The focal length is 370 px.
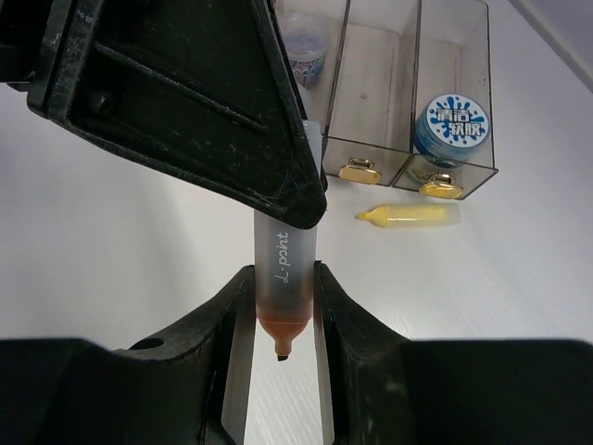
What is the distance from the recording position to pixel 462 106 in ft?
1.111

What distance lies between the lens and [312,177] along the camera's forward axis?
121 mm

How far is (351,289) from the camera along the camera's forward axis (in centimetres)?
34.2

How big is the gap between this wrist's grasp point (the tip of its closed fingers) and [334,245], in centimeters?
21.1

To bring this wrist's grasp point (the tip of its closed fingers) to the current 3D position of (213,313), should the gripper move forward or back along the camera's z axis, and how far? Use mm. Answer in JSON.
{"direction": "back", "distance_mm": 56}

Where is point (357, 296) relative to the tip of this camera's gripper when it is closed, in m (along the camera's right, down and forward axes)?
(0.060, 0.047, 0.192)

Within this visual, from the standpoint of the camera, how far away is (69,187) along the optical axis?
1.172 feet

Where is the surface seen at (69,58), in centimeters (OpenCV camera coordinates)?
(-5.6, -4.1, 8.9)

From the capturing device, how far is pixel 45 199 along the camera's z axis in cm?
35.1

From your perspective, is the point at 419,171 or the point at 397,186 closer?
the point at 419,171

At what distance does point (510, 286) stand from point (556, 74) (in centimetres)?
29.7

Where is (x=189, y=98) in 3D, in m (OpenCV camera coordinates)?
(-0.032, -0.037, 0.106)

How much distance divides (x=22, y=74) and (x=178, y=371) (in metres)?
0.084

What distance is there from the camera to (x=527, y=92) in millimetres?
445

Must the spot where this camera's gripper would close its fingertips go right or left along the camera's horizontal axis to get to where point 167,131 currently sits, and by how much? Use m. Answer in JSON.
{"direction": "left", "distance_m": 0.034}

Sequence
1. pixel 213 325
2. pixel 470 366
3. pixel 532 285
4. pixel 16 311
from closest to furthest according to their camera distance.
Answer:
pixel 470 366 → pixel 213 325 → pixel 16 311 → pixel 532 285

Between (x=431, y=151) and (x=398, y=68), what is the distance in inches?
6.14

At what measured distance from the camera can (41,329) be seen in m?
0.310

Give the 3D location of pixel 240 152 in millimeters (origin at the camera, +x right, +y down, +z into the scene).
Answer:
(-18, -23, 114)

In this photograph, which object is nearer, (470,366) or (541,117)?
(470,366)

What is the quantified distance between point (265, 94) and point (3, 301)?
341 millimetres

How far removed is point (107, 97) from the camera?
10.0 centimetres

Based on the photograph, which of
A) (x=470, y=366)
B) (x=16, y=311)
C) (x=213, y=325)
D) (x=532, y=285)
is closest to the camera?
(x=470, y=366)

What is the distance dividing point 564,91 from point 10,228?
2.082ft

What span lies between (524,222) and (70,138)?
0.482m

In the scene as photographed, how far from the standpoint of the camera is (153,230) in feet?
1.143
